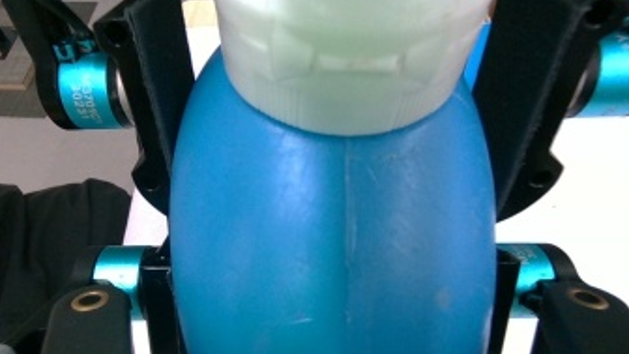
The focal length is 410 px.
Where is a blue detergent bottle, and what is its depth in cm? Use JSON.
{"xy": [336, 255], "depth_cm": 5.3}
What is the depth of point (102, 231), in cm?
41.9
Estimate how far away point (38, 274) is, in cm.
38.2
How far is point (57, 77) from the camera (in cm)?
8.5
